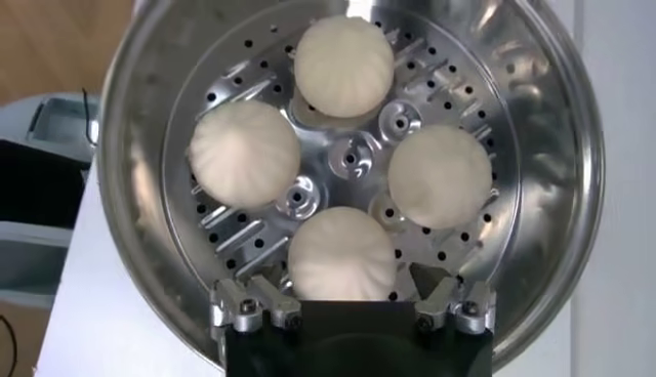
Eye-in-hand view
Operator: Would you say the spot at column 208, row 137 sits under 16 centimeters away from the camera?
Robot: no
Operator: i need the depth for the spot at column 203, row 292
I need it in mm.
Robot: Maybe 238 millimeters.
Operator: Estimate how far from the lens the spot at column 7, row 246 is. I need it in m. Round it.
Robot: Roughly 0.82 meters from the viewpoint.
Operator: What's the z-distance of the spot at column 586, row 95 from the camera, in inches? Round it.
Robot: The spot at column 586, row 95 sits about 8 inches away.
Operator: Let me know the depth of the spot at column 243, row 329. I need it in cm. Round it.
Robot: Estimated at 14 centimeters.
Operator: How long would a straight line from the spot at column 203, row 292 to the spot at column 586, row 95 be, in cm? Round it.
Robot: The distance is about 28 centimeters.
